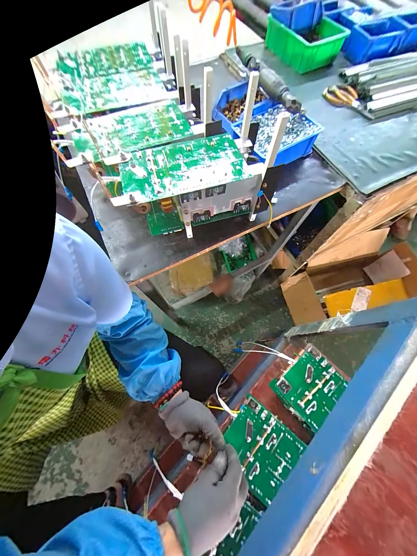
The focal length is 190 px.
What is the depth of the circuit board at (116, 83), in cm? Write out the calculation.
Endpoints: (59, 96), (159, 74)
True size ≈ 23.6 cm
Size in pixels = √((159 - 59)² + (96 - 74)²) = 102 px
Depth = focal length × true size / size in pixels = 190 × 23.6 / 102 = 44.0 cm
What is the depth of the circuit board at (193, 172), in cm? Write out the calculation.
Endpoints: (120, 181), (241, 153)
True size ≈ 22.4 cm
Size in pixels = √((241 - 120)² + (181 - 153)²) = 124 px
Depth = focal length × true size / size in pixels = 190 × 22.4 / 124 = 34.3 cm
